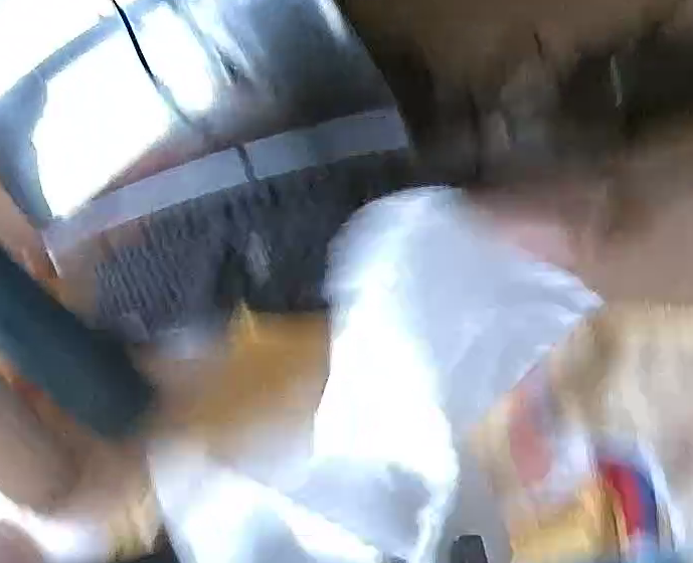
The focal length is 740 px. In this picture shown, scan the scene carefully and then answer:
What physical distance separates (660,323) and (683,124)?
146 millimetres

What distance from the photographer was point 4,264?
0.503 meters

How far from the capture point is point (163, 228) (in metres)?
0.643

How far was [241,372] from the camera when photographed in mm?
483

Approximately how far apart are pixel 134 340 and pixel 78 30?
10.18 inches

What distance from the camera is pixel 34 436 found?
0.562 m

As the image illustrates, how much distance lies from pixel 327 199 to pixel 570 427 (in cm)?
24.7

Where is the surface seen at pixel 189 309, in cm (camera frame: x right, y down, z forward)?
(-11.8, 1.9, 55.4)

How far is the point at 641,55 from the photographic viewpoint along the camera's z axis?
38.3 centimetres

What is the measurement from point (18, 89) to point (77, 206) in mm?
146

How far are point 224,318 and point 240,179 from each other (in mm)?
97

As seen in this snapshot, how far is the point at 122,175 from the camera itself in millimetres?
614

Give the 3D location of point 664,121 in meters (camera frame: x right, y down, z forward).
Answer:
(0.172, -0.093, 0.380)

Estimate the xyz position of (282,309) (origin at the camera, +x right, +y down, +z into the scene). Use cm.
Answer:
(-4.0, 1.7, 46.9)

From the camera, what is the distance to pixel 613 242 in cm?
34.6

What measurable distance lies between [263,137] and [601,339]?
237 millimetres

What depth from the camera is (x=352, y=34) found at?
13.17 inches

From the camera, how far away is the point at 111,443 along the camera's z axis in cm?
55.4
